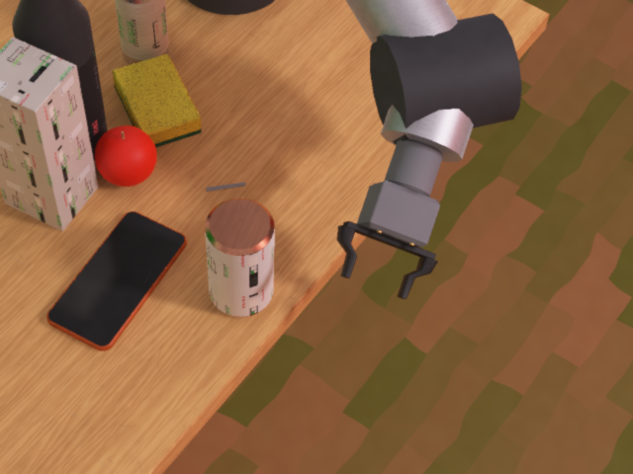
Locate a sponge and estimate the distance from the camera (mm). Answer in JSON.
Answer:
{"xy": [157, 100], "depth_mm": 1387}

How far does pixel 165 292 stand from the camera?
4.195 ft

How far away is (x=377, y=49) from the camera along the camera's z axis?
119.1 centimetres

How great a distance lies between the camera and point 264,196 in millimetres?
1353

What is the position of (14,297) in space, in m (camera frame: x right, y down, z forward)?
(-0.307, 0.062, 1.269)

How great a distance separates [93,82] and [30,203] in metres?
0.144

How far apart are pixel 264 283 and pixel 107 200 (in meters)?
0.224

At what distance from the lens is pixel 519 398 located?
206.1cm

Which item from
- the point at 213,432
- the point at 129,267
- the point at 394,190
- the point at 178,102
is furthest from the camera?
the point at 213,432

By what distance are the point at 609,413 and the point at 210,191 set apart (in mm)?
981

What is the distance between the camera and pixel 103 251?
129.5 centimetres

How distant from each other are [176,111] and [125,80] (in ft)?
0.243

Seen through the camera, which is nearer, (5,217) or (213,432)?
(5,217)

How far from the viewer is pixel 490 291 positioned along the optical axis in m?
2.177

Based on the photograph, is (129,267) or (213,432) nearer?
(129,267)

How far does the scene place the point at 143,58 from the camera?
4.704ft

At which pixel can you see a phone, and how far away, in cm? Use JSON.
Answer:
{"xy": [117, 280], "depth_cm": 127.5}

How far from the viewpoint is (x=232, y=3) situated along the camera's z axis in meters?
1.481

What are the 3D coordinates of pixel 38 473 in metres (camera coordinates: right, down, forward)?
(-0.260, 0.221, 1.163)
